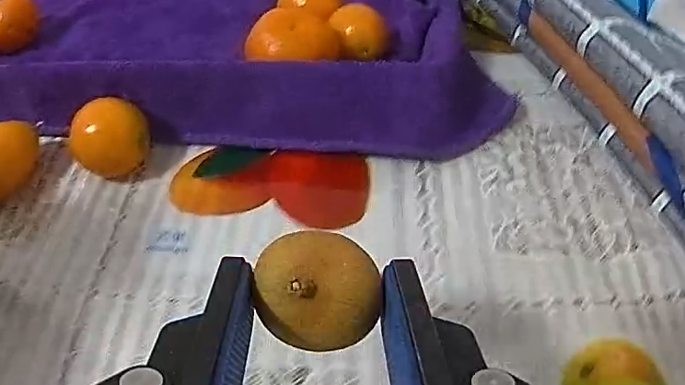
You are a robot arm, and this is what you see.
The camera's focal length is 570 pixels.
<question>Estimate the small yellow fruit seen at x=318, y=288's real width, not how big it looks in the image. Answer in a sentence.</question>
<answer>I'd estimate 0.025 meters.</answer>
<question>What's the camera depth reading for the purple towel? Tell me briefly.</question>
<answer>Roughly 0.348 meters from the viewpoint.</answer>
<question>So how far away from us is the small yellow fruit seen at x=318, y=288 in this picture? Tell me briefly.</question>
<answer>Looks like 0.109 meters.</answer>
